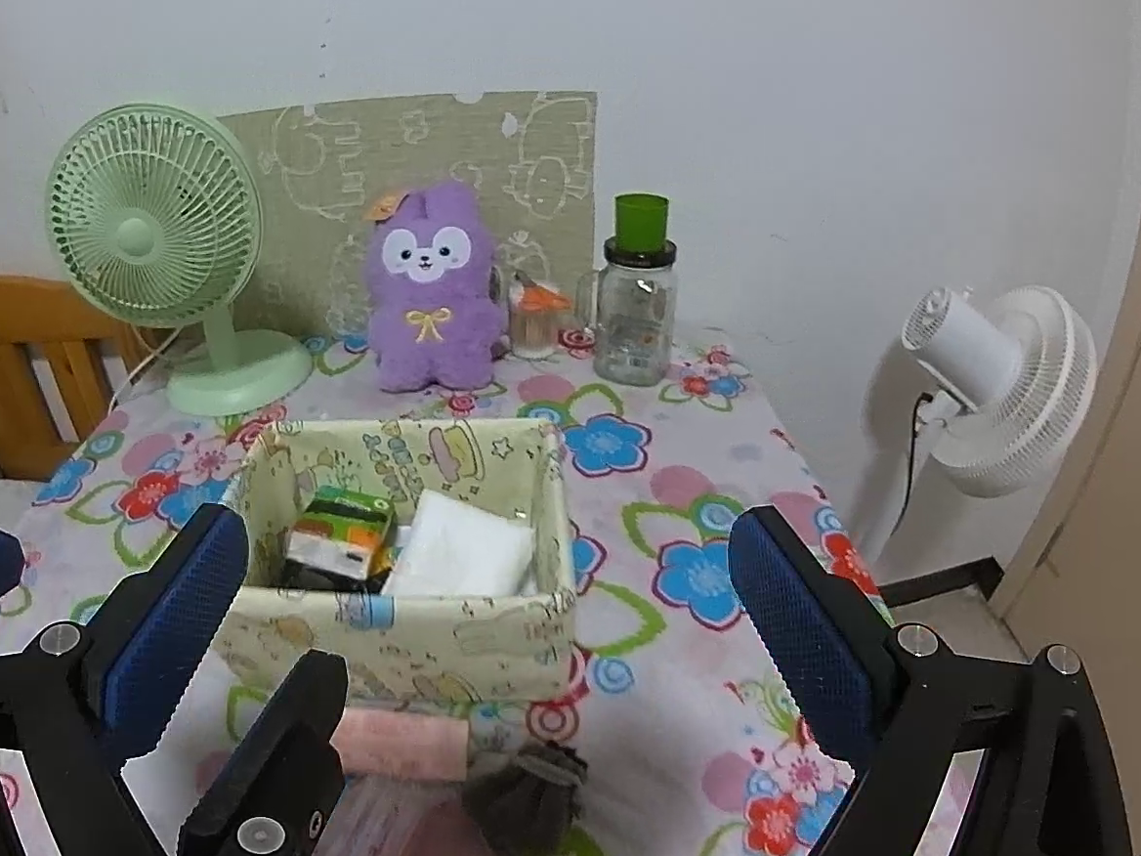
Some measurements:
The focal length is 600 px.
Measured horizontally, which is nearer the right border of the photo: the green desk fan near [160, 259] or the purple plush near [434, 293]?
The purple plush
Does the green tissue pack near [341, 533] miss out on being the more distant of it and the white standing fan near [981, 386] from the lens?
Yes
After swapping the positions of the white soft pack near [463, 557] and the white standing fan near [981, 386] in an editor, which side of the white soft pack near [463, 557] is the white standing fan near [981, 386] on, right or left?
Left
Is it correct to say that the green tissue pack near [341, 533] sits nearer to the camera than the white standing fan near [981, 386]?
Yes
